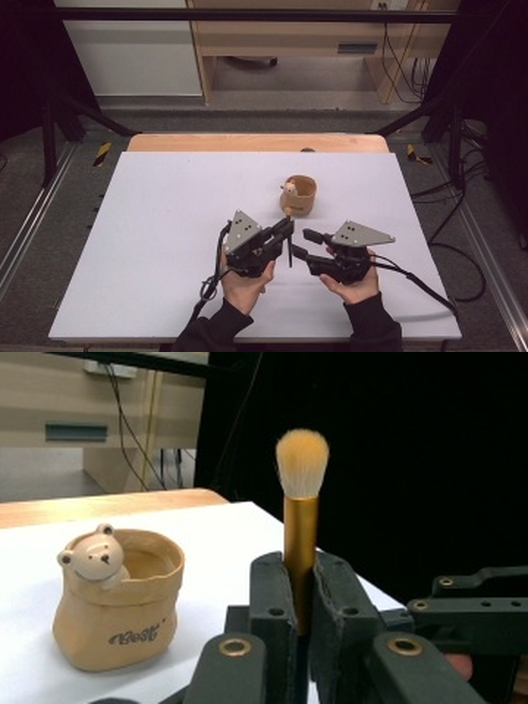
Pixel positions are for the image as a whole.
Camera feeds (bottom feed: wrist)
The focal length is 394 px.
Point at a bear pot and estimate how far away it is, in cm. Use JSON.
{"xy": [116, 609], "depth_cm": 24.5}
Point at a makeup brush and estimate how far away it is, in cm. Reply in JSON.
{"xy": [300, 517], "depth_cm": 10.0}
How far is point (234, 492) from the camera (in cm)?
148.8
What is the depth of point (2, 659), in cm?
26.0
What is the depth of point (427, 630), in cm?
15.5
